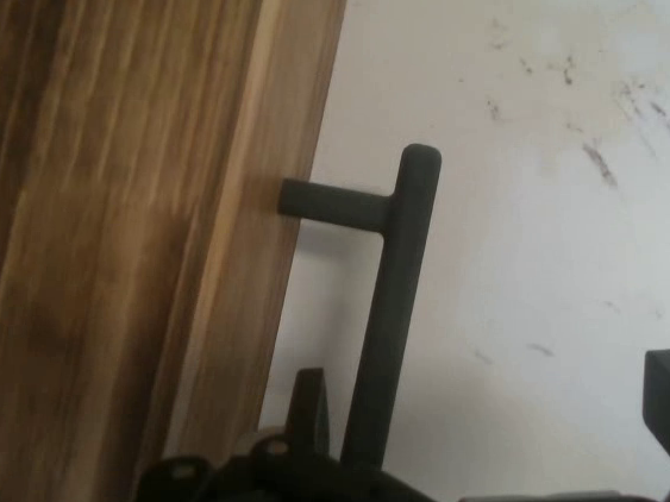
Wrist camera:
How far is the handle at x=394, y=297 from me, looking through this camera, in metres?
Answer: About 0.258 m
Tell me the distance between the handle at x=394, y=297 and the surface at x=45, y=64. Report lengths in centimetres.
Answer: About 13.4 cm
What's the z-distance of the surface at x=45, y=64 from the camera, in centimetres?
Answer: About 19.2 cm
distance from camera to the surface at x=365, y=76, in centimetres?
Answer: About 32.8 cm
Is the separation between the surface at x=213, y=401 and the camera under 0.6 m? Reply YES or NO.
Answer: YES
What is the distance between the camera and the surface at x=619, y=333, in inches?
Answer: About 12.1 in
